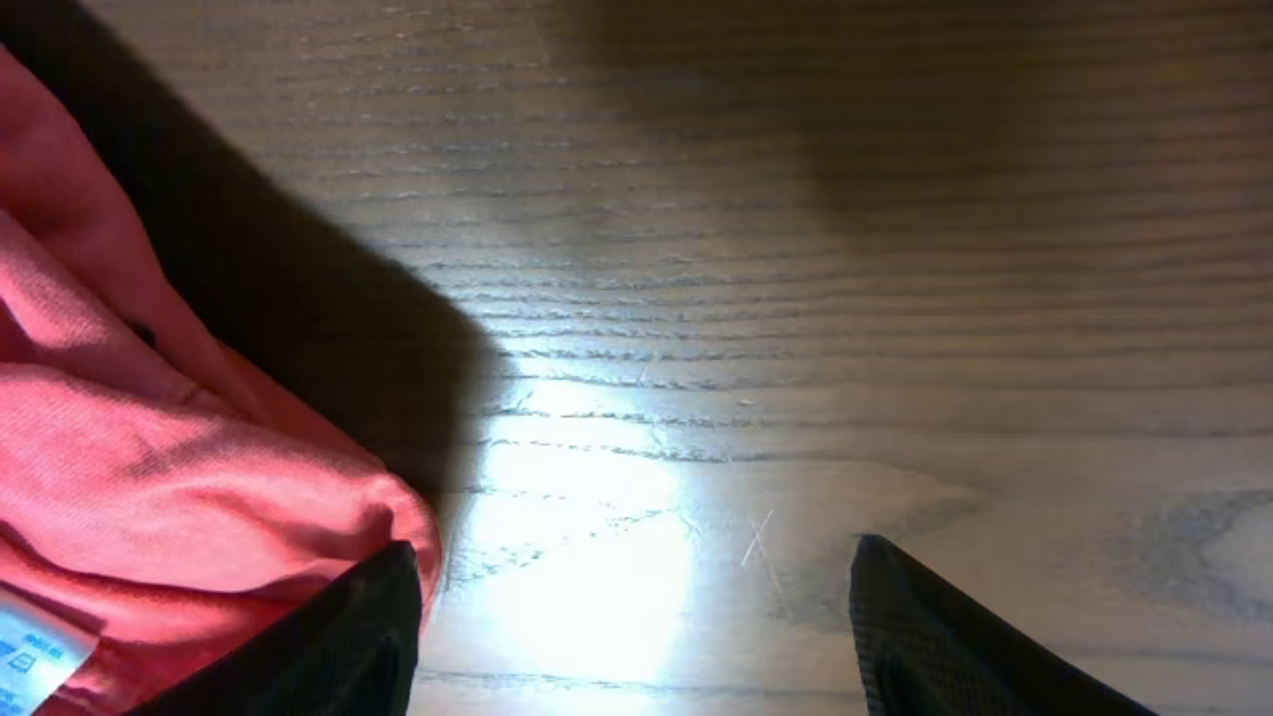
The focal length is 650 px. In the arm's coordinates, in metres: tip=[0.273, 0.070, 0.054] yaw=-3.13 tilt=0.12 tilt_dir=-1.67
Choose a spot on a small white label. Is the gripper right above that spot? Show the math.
Small white label: pixel (46, 647)
Going straight down, the gripper lands at: (628, 411)
Offset right in the image ≈ -0.130 m
Offset up in the image ≈ -0.045 m
Image right, in the arm's axes = (cos(yaw), sin(yaw)) = (cos(-3.13), sin(-3.13)) = (-1.000, -0.012)
Image up, in the arm's axes = (-sin(yaw), cos(yaw)) = (0.012, -1.000)
Move = offset right × image right + offset up × image up = -0.130 × (-1.000, -0.012) + (-0.045) × (0.012, -1.000) = (0.129, 0.047) m
New position = tip + move = (0.273, 0.070) + (0.129, 0.047) = (0.402, 0.117) m
Length of the move = √(0.129² + 0.047²) = 0.137 m
Lined up (within 0.02 m)? 0.137 ≥ 0.02, so no
